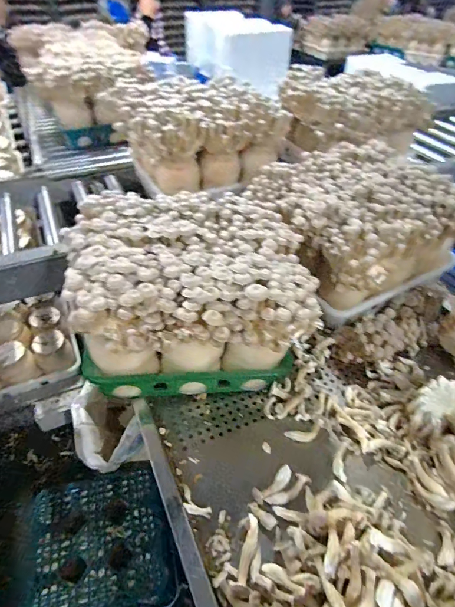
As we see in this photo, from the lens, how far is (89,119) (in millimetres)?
1732

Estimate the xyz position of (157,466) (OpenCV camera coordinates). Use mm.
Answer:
(-139, 323, 683)

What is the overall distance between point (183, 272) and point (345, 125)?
99.4 cm

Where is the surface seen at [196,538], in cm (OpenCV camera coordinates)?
(-5.3, 40.3, 58.7)

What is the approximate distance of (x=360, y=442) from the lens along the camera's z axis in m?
0.711

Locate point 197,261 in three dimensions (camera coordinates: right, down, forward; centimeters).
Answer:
(-5.6, -7.6, 67.1)

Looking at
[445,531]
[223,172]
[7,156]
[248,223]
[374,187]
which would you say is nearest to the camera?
[445,531]

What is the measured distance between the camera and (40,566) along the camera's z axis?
1.091 m

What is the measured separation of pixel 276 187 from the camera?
3.425 feet

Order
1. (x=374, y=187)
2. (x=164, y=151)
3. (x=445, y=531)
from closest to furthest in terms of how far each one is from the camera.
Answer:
(x=445, y=531) → (x=374, y=187) → (x=164, y=151)

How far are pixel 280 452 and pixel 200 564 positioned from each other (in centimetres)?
26.6

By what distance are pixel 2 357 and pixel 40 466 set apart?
57.2cm

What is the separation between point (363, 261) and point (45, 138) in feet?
6.387

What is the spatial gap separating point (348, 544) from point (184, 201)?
0.766 metres

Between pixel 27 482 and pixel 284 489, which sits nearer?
pixel 284 489

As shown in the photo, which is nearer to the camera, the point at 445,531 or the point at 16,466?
the point at 445,531

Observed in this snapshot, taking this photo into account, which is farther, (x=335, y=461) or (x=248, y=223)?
(x=248, y=223)

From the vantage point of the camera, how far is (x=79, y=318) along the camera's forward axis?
0.584 metres

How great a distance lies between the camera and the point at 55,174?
4.859ft

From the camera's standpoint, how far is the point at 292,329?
643 millimetres

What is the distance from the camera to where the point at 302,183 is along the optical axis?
1.037 meters

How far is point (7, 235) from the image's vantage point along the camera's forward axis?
1247mm

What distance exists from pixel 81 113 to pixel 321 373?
1.584m
